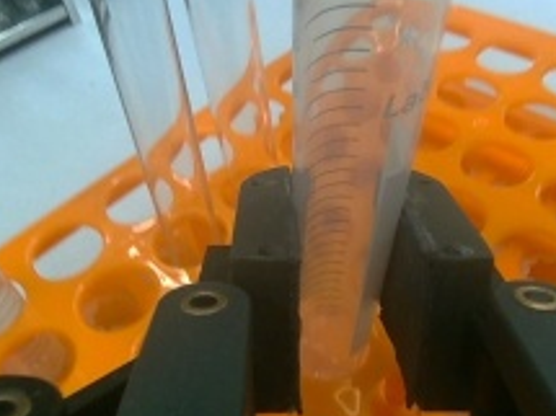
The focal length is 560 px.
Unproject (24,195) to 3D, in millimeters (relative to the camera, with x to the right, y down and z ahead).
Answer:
(-103, -5, 232)

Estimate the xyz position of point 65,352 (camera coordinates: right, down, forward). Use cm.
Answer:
(-4.7, 3.2, 12.4)

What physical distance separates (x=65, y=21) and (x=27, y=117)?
0.09 metres

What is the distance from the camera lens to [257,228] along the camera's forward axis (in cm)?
8.5

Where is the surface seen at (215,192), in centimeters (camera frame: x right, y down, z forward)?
(-1.6, -0.4, 14.8)

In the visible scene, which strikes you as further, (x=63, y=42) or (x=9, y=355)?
(x=63, y=42)

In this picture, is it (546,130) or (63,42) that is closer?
(546,130)

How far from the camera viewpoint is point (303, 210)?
0.278 feet

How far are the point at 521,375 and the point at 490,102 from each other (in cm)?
11.8

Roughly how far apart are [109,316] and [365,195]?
79 mm

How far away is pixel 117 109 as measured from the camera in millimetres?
265

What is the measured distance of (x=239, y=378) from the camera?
0.06m

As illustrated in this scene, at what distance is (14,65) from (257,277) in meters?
0.28

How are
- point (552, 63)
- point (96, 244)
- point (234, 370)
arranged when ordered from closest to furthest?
point (234, 370), point (96, 244), point (552, 63)

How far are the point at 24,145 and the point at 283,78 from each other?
136 mm

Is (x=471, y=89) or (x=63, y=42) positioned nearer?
(x=471, y=89)

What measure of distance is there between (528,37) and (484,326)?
0.14m

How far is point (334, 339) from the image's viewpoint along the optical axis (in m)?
0.10

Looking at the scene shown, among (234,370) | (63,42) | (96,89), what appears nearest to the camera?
(234,370)

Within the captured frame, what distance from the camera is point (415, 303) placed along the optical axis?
8.2 centimetres

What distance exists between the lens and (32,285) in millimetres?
136

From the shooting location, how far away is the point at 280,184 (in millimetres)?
99

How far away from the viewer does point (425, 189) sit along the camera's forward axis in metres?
0.10
